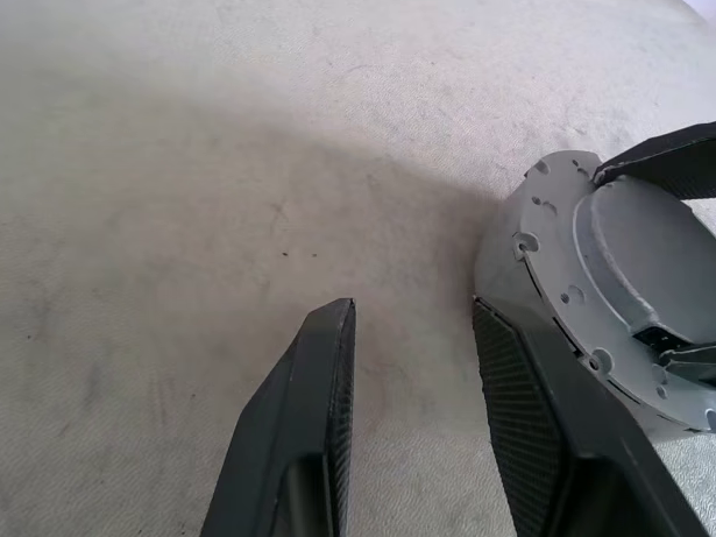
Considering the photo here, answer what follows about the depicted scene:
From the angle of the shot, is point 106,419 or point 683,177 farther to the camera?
point 683,177

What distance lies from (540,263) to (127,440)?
10.5 cm

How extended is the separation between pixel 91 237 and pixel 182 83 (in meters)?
0.066

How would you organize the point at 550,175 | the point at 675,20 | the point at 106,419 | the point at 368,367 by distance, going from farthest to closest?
the point at 675,20, the point at 550,175, the point at 368,367, the point at 106,419

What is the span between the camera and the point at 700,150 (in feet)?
0.452

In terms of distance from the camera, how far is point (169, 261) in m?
0.118

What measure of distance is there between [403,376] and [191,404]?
54 millimetres

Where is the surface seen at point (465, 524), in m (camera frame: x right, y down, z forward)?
(0.026, 0.062, 0.109)

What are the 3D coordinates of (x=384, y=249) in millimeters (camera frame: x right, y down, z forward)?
(8, -6, 146)

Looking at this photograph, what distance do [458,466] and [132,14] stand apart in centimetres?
17.9

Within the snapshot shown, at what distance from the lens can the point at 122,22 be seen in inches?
6.15

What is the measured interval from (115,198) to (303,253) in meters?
0.052

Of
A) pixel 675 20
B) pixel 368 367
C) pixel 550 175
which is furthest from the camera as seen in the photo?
pixel 675 20

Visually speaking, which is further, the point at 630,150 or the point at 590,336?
the point at 630,150

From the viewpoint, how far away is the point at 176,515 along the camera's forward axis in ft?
0.294

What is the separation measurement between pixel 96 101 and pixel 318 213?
7.3 cm

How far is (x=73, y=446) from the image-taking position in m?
0.091

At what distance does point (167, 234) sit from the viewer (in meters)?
0.122

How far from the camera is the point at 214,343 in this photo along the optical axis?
111 mm

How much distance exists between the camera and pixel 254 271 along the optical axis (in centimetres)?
12.5

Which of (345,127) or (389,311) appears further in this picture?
(345,127)

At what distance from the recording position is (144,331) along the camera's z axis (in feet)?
0.352

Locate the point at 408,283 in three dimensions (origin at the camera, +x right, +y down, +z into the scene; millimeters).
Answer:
(15, 5, 142)
